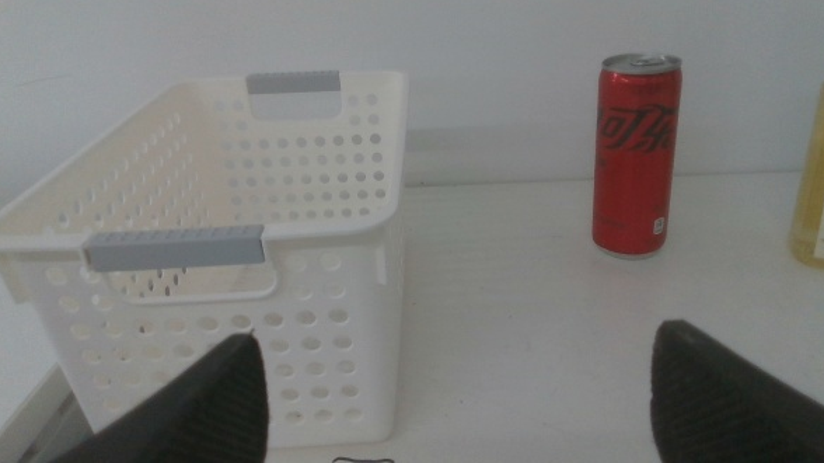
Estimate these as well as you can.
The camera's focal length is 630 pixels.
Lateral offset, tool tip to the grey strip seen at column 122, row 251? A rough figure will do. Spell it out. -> Left by one hundred thirty-two millimetres.
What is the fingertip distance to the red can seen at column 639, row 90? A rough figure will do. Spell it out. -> Three hundred forty-five millimetres.
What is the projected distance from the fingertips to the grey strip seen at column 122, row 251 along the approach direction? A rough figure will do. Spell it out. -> One hundred thirty-six millimetres.
